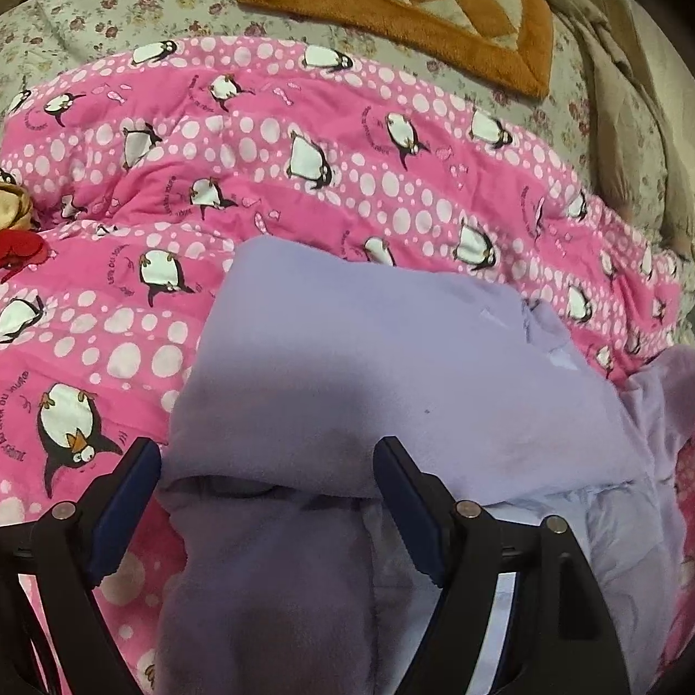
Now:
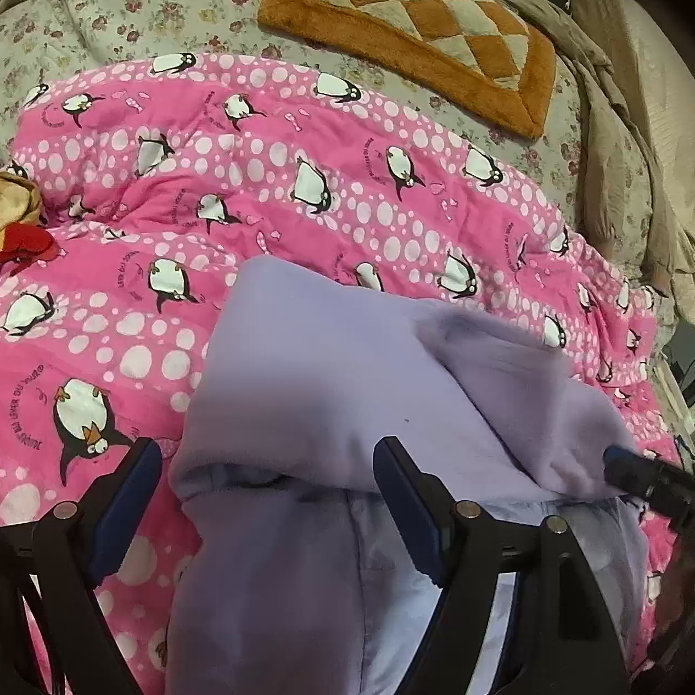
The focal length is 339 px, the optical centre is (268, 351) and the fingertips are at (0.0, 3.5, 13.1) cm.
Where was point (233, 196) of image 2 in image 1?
[227, 179]
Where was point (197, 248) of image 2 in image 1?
[192, 236]
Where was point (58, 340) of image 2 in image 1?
[43, 344]
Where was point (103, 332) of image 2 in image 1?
[90, 332]
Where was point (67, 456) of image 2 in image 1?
[52, 466]
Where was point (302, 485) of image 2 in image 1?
[302, 493]
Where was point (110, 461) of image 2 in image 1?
[97, 468]
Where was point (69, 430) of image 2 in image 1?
[53, 438]
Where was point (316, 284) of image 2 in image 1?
[318, 262]
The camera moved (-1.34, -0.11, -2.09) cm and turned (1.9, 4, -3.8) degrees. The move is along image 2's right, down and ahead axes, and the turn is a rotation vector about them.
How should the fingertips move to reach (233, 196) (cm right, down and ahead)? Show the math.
Same point in image 1: (227, 179)
Lens distortion: noticeable, but triangulation still works here
Without the rotation = (227, 179) rotated by (-1.9, -4, 3.8) degrees = (215, 188)
Parallax in x = 215 − 233 = -18 px
Pixels from centre = 215 − 268 = -53 px
Depth = (focal length × move right − pixels from centre × move ahead) / parallax = (339 × (-1.34) − (-53) × (-2.09)) / (-18) = (-454.26 − 110.77) / (-18) = -565.03 / (-18) = 31.4 cm
Right of the camera ≈ -3.5 cm
Down from the camera ≈ -15.5 cm
Offset = (right, down, depth) − fingertips = (-3.5, -15.5, 31.4) − (0.0, 3.5, 13.1) = (-3.5, -19.0, 18.3) cm
Would closing now pinch that exact spot? no
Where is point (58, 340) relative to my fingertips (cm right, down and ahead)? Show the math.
Same point in image 1: (43, 344)
Lens distortion: too large to triangulate
Estimated depth ≈ 17.6 cm
Right of the camera ≈ -12.7 cm
Down from the camera ≈ -0.7 cm
Offset = (right, down, depth) − fingertips = (-12.7, -0.7, 17.6) − (0.0, 3.5, 13.1) = (-12.7, -4.2, 4.5) cm
Would closing now pinch that exact spot? no
